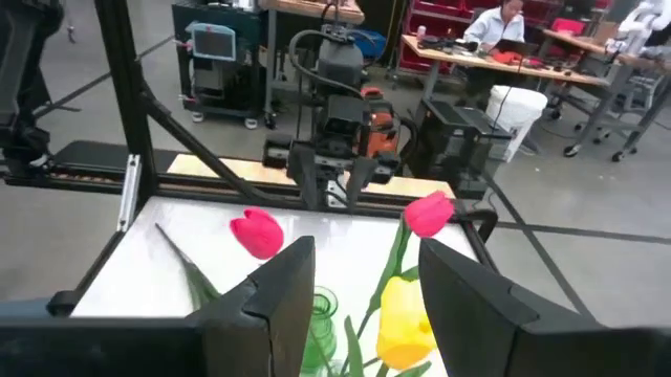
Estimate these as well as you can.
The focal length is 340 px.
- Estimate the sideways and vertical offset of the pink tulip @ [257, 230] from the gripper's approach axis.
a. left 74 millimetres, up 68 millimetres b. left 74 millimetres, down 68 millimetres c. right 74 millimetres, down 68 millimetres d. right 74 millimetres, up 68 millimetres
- b. left 74 millimetres, down 68 millimetres
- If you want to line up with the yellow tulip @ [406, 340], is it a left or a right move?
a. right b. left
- a. right
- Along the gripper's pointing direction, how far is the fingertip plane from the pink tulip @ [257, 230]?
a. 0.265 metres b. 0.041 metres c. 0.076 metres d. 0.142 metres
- d. 0.142 metres
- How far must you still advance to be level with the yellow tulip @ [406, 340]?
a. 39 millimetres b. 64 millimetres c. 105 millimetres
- b. 64 millimetres
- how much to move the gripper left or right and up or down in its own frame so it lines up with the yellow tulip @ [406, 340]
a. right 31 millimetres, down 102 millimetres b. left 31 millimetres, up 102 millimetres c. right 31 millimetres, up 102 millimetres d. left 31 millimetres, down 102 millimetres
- a. right 31 millimetres, down 102 millimetres
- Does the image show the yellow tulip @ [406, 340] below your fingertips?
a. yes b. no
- a. yes
